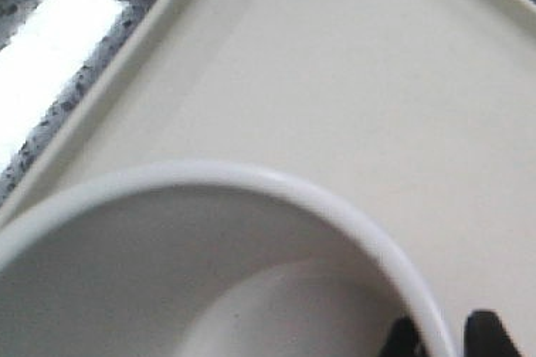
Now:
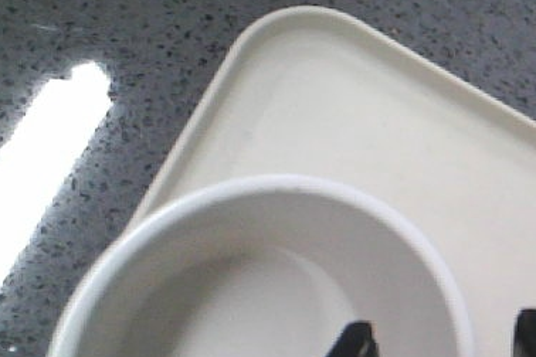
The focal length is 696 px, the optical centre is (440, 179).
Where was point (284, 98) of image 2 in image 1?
out of view
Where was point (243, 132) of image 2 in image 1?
out of view
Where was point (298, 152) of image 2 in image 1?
[297, 32]
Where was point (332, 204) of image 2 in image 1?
moved
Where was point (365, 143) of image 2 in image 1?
[375, 34]
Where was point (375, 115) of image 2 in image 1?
[390, 3]
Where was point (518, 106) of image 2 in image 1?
out of view
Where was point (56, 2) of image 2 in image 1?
out of view
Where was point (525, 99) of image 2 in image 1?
out of view
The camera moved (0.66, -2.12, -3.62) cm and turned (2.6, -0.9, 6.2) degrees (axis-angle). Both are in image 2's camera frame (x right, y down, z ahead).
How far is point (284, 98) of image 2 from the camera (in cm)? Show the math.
In image 1: out of view, so can't triangulate
Depth by eye ≈ 26.1 cm
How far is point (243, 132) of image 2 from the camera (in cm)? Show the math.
In image 1: out of view, so can't triangulate
Depth by eye ≈ 25.3 cm
